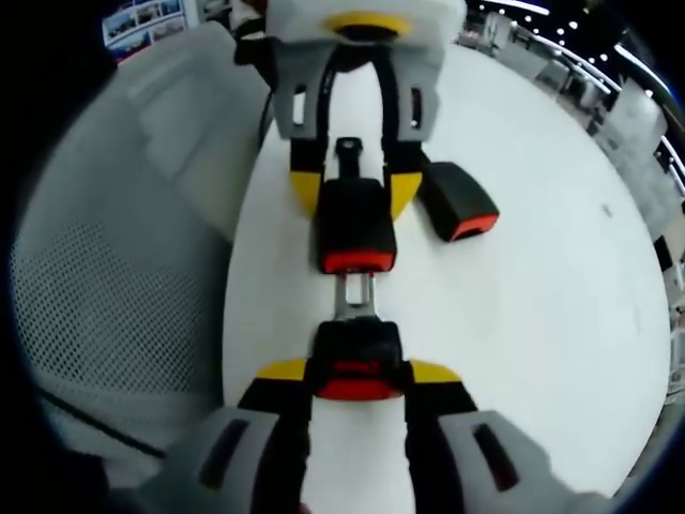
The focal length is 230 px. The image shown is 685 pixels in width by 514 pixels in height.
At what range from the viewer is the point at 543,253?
0.167m

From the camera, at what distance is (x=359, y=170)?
0.649 feet

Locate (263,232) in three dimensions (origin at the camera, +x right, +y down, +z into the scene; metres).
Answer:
(-0.070, -0.024, 0.174)

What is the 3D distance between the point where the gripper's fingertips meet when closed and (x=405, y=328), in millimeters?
41

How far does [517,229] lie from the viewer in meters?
0.178

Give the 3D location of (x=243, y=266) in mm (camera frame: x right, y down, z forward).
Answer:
(-83, 3, 162)

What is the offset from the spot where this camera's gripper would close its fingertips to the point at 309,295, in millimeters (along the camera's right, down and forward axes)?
(-32, -40, 27)

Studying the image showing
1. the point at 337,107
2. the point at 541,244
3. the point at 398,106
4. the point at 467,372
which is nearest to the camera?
the point at 398,106

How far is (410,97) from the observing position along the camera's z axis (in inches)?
4.01

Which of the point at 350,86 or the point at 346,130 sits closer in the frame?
the point at 346,130

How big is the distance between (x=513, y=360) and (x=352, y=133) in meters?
0.276

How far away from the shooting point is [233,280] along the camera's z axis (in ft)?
0.514

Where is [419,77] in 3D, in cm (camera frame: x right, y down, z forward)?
(3.8, -10.4, 9.1)

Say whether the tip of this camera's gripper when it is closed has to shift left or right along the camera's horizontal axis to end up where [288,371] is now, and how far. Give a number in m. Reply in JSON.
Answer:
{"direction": "left", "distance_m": 0.032}

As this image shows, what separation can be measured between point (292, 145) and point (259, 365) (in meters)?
0.143

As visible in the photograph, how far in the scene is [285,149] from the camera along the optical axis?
0.221 meters

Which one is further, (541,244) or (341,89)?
(341,89)

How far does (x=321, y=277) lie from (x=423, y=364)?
9.1cm

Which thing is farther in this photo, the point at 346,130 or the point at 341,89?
the point at 341,89

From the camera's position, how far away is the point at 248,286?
155 mm

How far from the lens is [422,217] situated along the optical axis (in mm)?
180

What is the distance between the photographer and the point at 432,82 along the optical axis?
0.093 meters

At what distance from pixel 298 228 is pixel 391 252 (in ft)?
0.258

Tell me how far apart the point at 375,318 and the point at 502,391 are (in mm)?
116

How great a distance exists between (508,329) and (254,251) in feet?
0.687

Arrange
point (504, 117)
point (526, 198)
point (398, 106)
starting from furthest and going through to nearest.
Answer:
point (504, 117) > point (526, 198) > point (398, 106)

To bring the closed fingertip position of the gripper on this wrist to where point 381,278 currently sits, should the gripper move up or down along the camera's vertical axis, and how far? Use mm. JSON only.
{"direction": "up", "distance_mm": 50}
